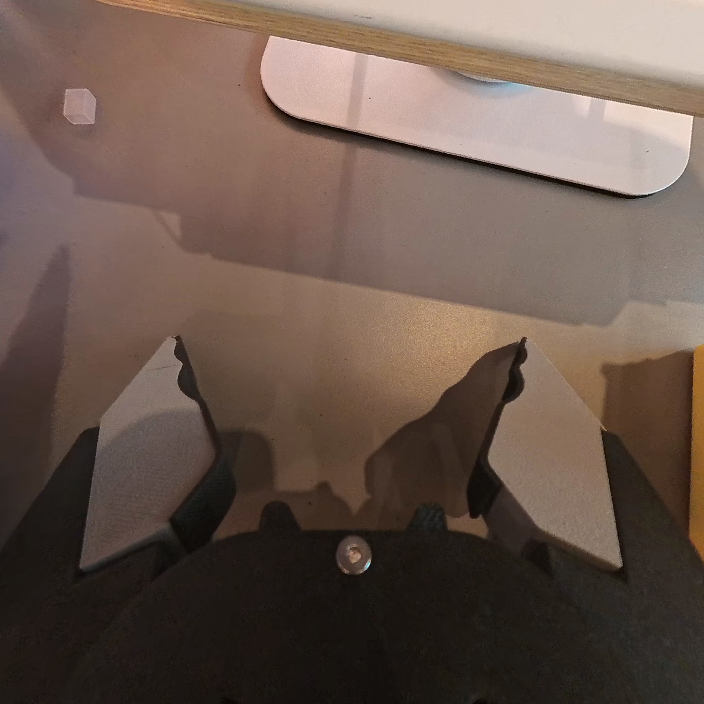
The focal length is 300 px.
Pixel 39,673 or pixel 476,130, farther from camera?
Pixel 476,130
Tell me how far into the scene pixel 153,105 sits, measured from the camera. Write numbers in words.
Sixteen centimetres
What's the distance to pixel 184,63 from the camera position? Write numbers in words.
Sixteen centimetres
